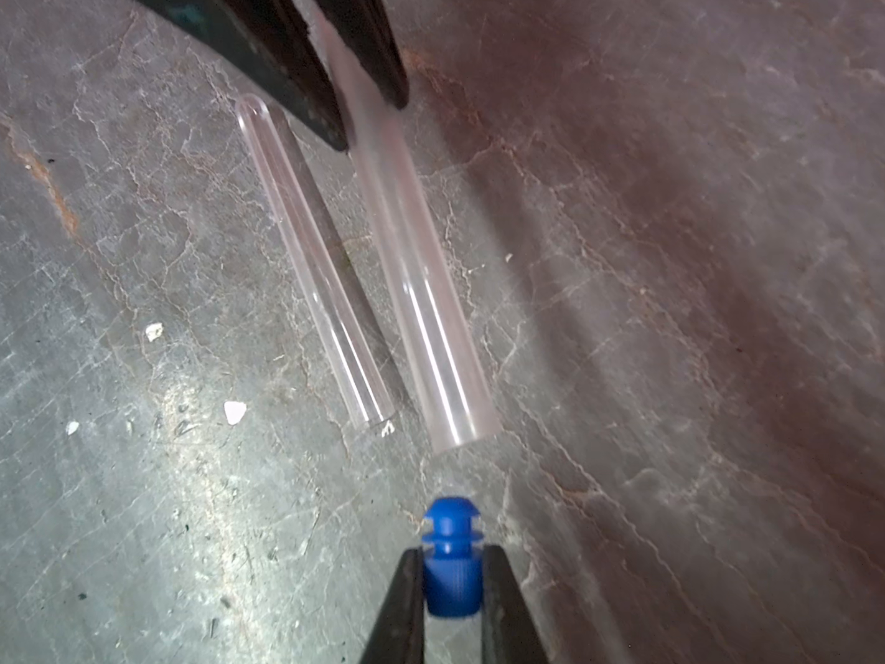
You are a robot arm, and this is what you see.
**Question:** Sorting items by how far they are from the camera, farthest first, does the tube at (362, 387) come after the blue stopper?
[A] no [B] yes
**Answer:** [A] no

**Question:** If the items were numbered upward starting from the bottom of the picture, which of the blue stopper or the tube gets the smaller number?
[A] the blue stopper [B] the tube
**Answer:** [A] the blue stopper

